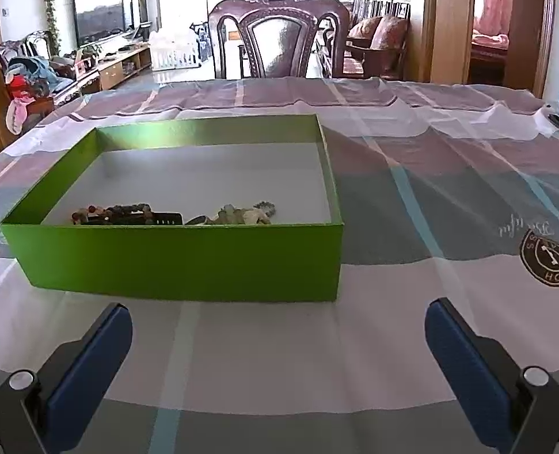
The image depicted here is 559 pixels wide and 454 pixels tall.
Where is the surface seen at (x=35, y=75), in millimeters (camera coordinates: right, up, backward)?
(-2119, 1263, -2319)

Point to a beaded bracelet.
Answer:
(113, 212)

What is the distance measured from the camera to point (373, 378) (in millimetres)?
210

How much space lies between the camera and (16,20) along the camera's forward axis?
91.72 inches

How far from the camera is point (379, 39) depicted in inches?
96.25

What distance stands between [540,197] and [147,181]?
0.50 m

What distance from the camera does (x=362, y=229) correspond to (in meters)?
0.34

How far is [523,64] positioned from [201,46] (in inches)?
160.05

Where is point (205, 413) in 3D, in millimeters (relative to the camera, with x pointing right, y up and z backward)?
(-45, -116, -194)

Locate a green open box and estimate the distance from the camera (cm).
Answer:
(182,258), 23.9 cm

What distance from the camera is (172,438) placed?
0.586 ft

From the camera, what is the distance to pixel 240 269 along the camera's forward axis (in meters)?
0.24

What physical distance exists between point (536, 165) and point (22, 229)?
637mm

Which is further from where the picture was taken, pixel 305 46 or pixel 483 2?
pixel 483 2

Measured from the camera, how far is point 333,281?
251mm

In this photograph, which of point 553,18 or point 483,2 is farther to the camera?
point 483,2

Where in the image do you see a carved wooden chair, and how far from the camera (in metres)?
(280, 39), 1.011 metres

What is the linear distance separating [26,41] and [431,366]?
396.6 centimetres

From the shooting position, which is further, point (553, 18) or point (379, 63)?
point (379, 63)

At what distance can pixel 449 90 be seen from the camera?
2.433 feet
